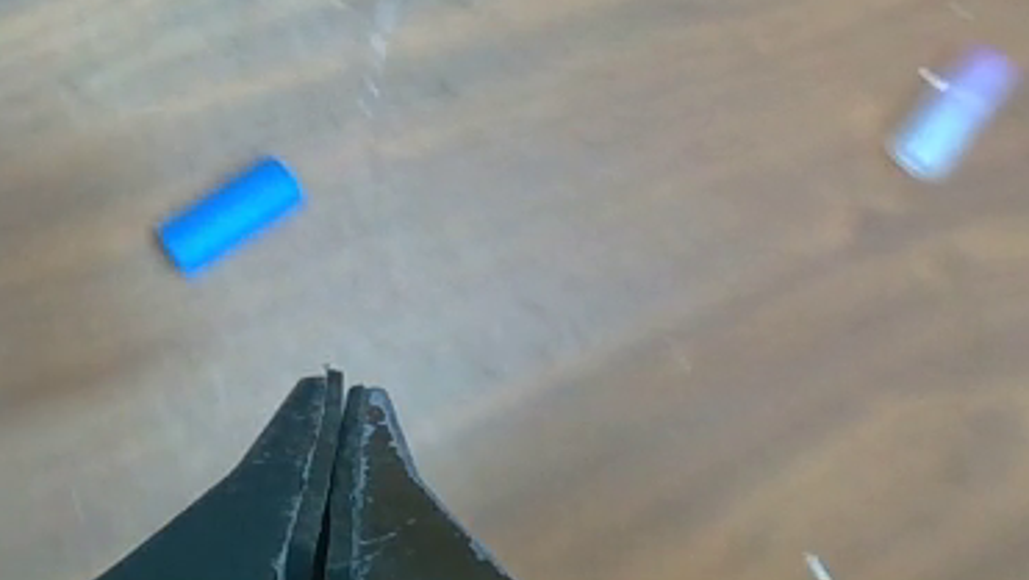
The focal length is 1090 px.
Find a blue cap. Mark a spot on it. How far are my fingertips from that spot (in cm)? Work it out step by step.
Where the fingertips would meet: pixel (343, 410), depth: about 14.8 cm
Blue cap: pixel (226, 215), depth: about 22.7 cm
Forward = object depth - fingertip depth = 22.7 - 14.8 = 7.9 cm
Right of the fingertips: about -2.9 cm
Down from the fingertips: about -2.8 cm
Straight-line distance = sqrt(forward^2 + right^2 + down^2) = sqrt(7.9^2 + (-2.9)^2 + (-2.8)^2) = 8.9 cm
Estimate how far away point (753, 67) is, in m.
0.279
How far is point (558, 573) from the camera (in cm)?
27.2
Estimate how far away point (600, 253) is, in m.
0.268
